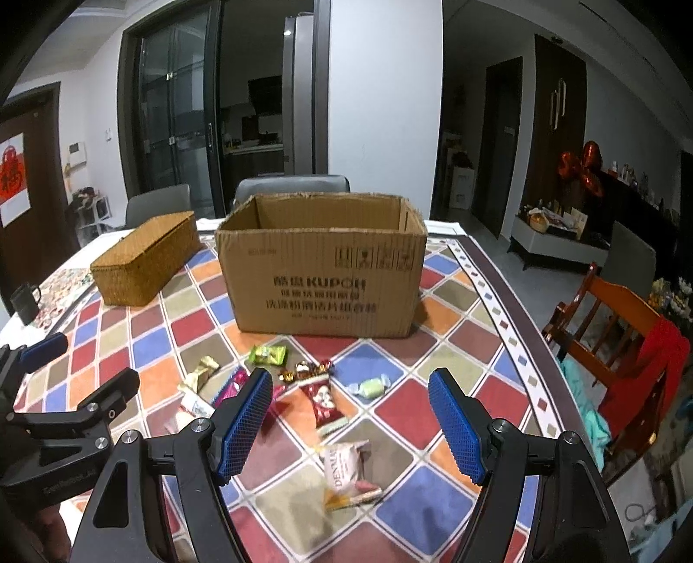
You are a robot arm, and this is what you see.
The straight-line distance between the surface at column 257, row 274 and the surface at column 175, row 133 is one hundred eighty centimetres.
The surface at column 416, row 515 has a depth from the camera of seventeen centimetres.
From where the picture was taken, the surface at column 143, row 404 is about twenty-three centimetres away.
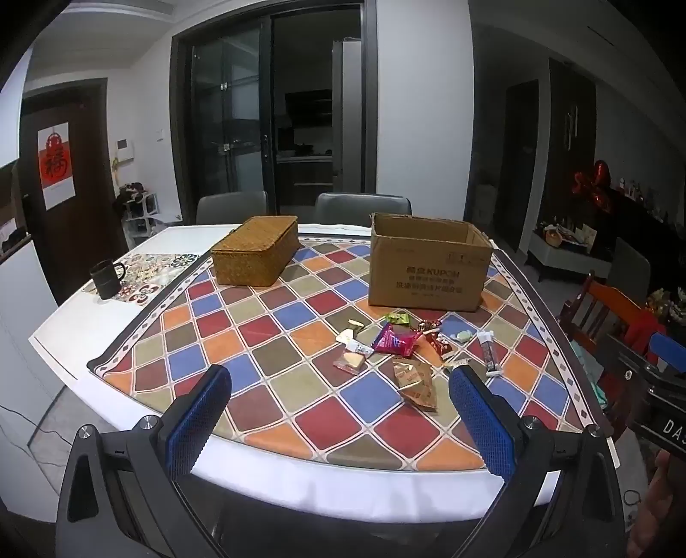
The straight-line distance between the surface at column 489, row 135 and the surface at column 174, row 253 is three hundred ninety centimetres.
The surface at column 174, row 253 has a depth from the camera of seventy-nine centimetres.
From where the picture was taken, the surface at column 184, row 380 is about thirty-six centimetres away.
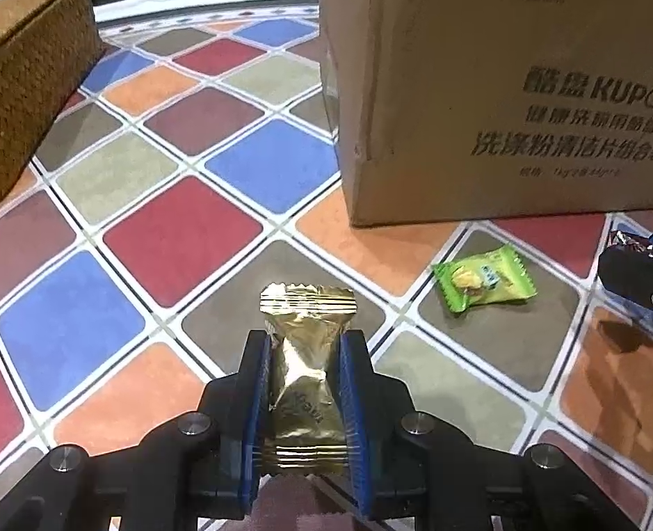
The straight-line distance between the surface at column 90, row 351 and the surface at column 530, row 247 is twenty-two centimetres.
The surface at column 530, row 247 has a depth from the camera of twenty-one centimetres.
From where the picture was taken, the surface at column 54, row 305 is about eighteen centimetres away.
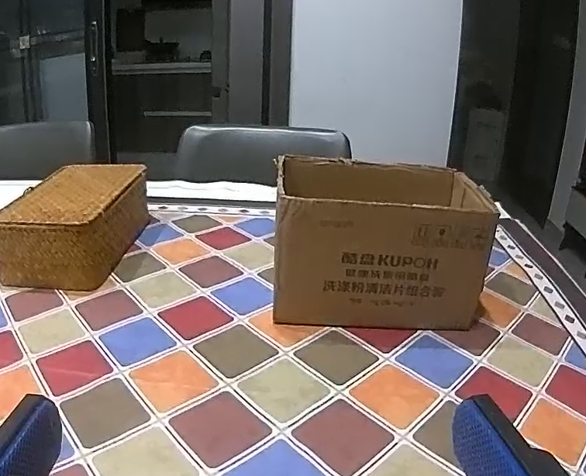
The straight-line distance between the surface at column 211, row 219 and the surface at column 183, row 212 is six centimetres.
The surface at column 583, row 113 has a depth from the camera of two hundred thirty-five centimetres.
From where the picture was taken, the surface at column 247, row 140 is about ninety-nine centimetres away.
